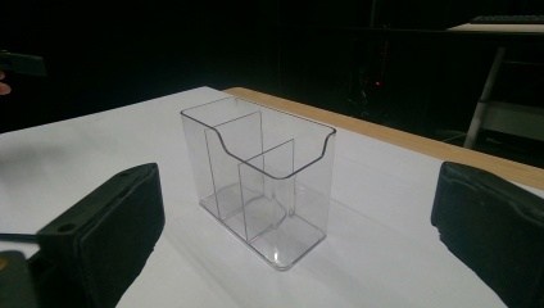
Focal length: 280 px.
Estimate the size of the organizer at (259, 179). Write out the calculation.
Real size ≈ 12.4 cm
Opposite edges: (247, 245), (260, 105)
Size in the image = sqrt((260 - 247)^2 + (245 - 105)^2) = 141 px
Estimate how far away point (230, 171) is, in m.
0.213
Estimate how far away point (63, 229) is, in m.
0.056
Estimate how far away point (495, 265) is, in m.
0.068
